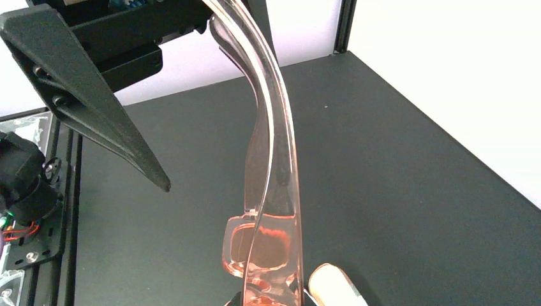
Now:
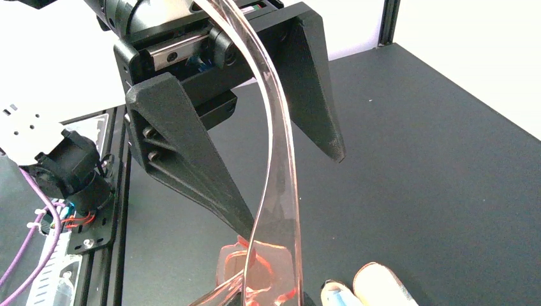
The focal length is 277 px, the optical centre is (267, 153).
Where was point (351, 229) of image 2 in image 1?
[307, 231]
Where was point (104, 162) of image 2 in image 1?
[49, 166]
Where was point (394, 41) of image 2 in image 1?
[348, 48]
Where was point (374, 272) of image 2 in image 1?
[328, 273]
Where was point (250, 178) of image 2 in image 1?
[210, 182]
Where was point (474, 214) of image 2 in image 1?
[414, 215]
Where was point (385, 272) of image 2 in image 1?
[337, 273]
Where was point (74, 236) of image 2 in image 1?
[14, 249]
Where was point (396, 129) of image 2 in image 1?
[349, 135]
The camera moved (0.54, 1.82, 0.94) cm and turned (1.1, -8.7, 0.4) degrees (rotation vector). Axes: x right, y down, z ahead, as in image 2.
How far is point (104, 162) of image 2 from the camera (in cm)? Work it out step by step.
Same point in image 1: (49, 166)
Lens distortion: small
Corrected for the turn = (49, 166) rotated by (-1.1, 8.7, -0.4) degrees = (110, 171)
Shift in y = 171 − 162 = 9 px, too small to triangulate
Depth by eye ≈ 55.2 cm
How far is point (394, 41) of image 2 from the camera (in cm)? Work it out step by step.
Same point in image 1: (348, 48)
Lens distortion: small
Corrected for the turn = (348, 48) rotated by (-1.1, 8.7, -0.4) degrees = (395, 47)
Shift in y = 47 − 41 = 6 px, too small to triangulate
Depth by eye ≈ 76.5 cm
